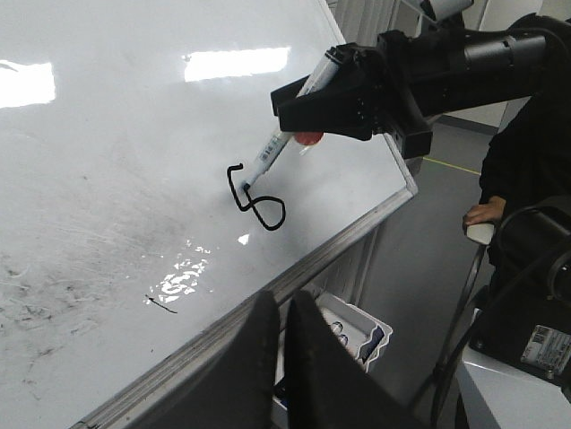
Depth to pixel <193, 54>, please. approximately 383 mm
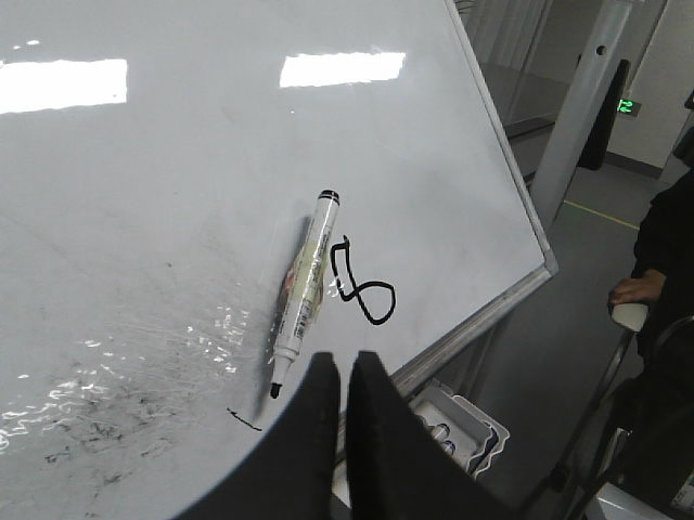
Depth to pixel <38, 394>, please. approximately 229 mm
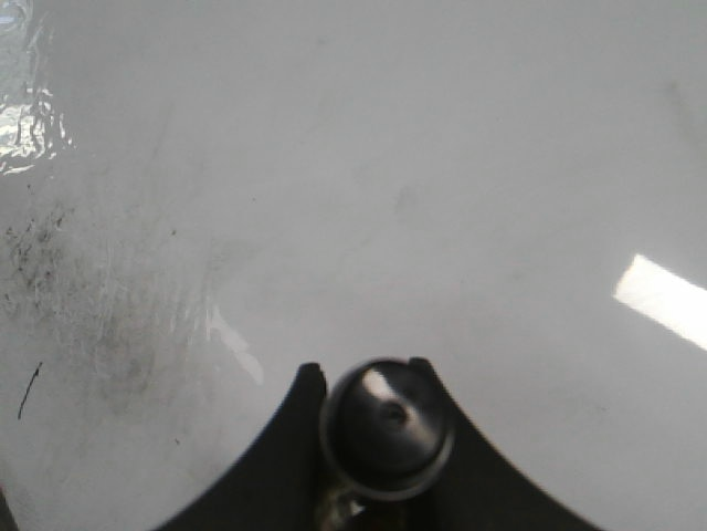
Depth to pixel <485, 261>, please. approximately 210 mm
